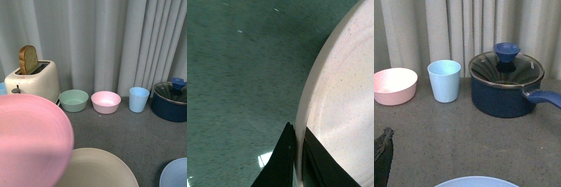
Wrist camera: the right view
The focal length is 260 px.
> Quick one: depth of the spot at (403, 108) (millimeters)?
602mm
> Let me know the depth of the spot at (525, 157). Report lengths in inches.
18.4in
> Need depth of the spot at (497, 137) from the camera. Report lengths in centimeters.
51.3cm
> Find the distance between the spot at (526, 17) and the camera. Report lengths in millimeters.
648mm
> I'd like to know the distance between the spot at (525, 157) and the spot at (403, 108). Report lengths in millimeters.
297mm
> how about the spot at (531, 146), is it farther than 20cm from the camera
yes
